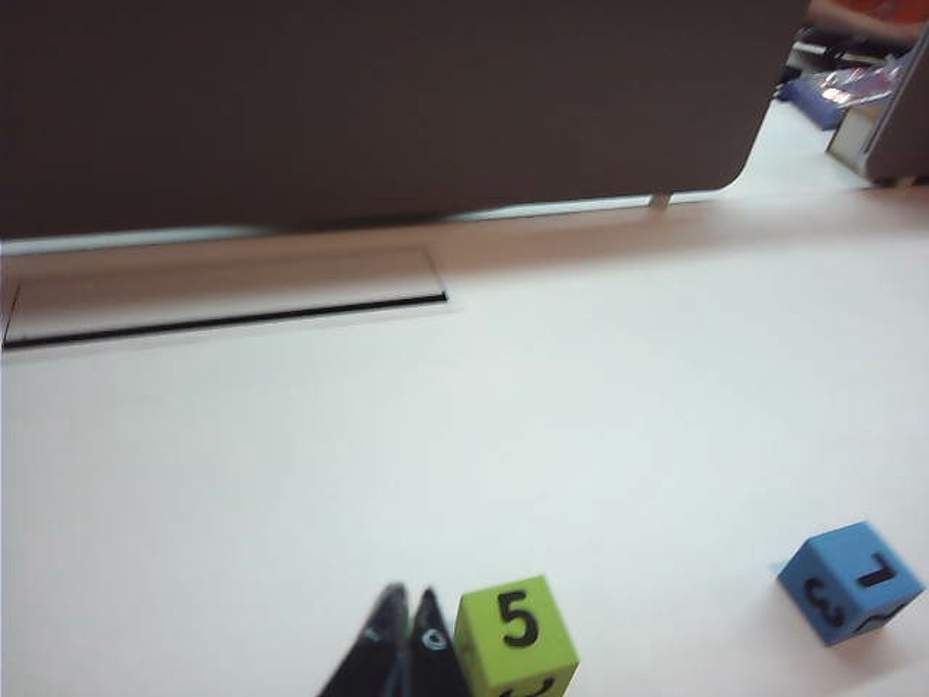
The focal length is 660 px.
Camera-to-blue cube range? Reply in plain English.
39.3 cm from the camera.
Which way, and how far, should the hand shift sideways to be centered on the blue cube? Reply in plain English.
Should be 22.9 cm right.
